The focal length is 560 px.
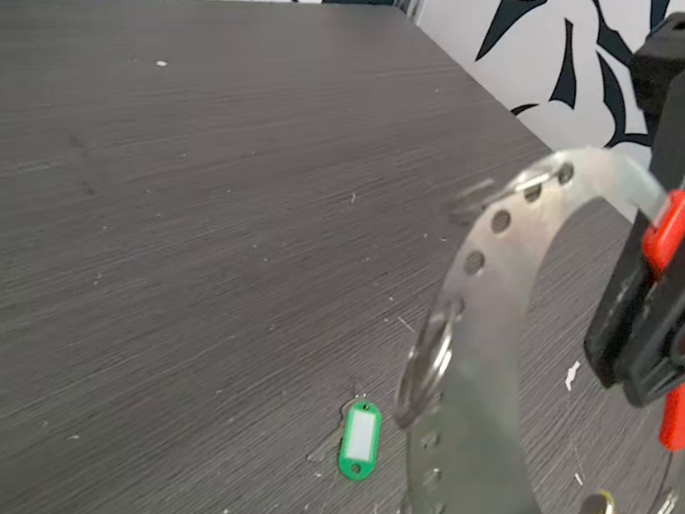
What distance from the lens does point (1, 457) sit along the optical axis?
0.336 m

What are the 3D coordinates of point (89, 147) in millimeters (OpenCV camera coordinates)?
(-174, -77, 493)

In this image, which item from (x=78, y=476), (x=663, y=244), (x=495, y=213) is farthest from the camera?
(x=78, y=476)

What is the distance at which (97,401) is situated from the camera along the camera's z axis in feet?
1.193

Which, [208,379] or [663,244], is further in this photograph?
[208,379]

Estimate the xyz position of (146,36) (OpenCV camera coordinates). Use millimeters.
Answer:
(-173, -199, 616)

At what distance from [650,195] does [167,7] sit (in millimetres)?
648

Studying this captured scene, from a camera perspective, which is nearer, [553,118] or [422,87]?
[422,87]

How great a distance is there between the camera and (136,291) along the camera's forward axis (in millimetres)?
416

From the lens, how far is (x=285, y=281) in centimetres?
44.8

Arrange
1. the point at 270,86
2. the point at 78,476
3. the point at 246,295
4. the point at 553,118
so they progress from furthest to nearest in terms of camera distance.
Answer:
the point at 553,118 → the point at 270,86 → the point at 246,295 → the point at 78,476

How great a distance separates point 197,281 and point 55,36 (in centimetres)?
27.7

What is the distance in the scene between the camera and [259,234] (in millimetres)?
475

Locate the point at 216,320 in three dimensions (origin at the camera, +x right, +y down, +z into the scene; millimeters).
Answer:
(-75, 38, 414)

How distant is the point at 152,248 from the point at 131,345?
75 mm

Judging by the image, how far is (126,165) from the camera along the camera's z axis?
49.0cm

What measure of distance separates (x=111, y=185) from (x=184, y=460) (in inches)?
8.26

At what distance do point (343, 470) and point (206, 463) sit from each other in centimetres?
7.4

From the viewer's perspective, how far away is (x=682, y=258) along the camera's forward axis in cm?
10.9

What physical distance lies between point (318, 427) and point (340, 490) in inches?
1.59

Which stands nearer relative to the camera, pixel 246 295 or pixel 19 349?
pixel 19 349

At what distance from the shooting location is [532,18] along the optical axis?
2.465 feet

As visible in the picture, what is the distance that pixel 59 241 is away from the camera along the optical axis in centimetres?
43.0
